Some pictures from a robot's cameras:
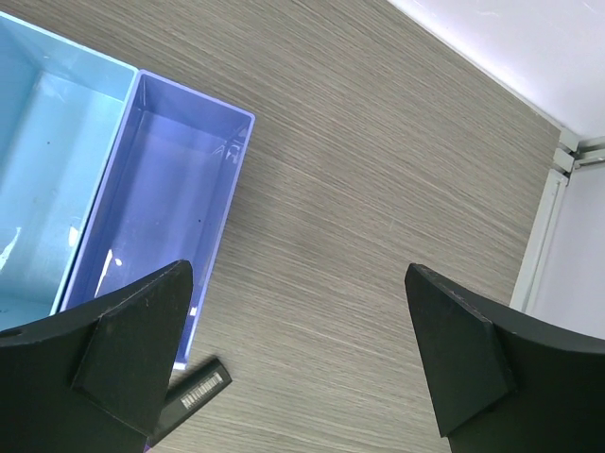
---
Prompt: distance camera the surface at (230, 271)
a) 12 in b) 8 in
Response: a)

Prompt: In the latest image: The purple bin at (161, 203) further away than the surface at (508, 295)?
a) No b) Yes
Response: a)

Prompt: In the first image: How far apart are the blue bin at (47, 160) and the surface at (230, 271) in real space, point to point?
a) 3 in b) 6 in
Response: b)

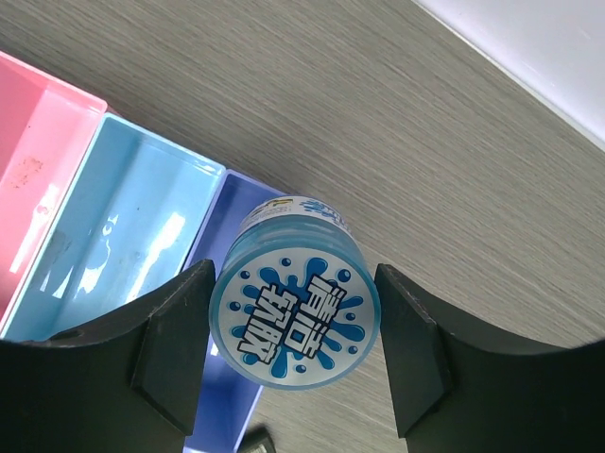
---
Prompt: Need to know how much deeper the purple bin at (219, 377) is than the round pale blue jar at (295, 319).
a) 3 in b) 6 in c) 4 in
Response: b)

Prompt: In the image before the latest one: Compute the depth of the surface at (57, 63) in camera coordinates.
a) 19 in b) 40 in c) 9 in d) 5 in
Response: c)

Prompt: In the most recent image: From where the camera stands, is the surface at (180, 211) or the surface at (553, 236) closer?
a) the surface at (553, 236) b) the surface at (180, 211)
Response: b)

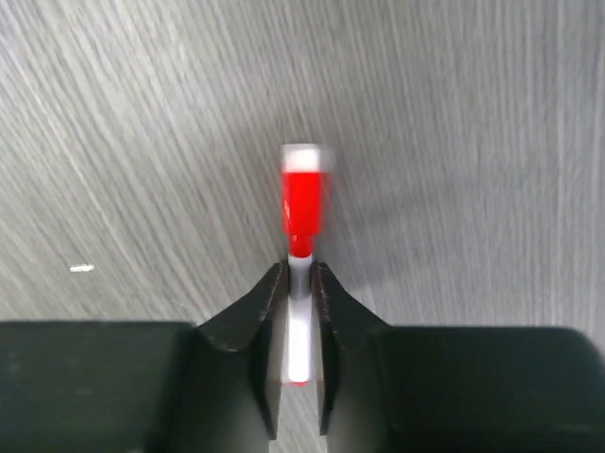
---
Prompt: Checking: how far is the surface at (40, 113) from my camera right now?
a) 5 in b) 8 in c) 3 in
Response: a)

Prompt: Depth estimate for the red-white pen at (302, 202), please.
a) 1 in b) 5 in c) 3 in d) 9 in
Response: b)

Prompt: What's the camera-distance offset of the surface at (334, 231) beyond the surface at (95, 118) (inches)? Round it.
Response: 1 in

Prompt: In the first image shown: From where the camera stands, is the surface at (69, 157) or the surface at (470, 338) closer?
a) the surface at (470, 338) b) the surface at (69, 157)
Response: a)

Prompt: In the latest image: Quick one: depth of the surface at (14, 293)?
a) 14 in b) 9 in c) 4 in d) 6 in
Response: d)

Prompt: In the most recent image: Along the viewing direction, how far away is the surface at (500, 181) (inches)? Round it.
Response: 6 in

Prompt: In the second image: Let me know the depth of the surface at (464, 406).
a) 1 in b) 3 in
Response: b)

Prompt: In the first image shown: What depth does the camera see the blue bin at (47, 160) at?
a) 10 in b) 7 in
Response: a)

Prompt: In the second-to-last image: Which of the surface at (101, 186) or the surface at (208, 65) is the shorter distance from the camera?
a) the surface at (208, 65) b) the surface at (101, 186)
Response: b)

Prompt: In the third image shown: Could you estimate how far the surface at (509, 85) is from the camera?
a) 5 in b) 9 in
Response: a)

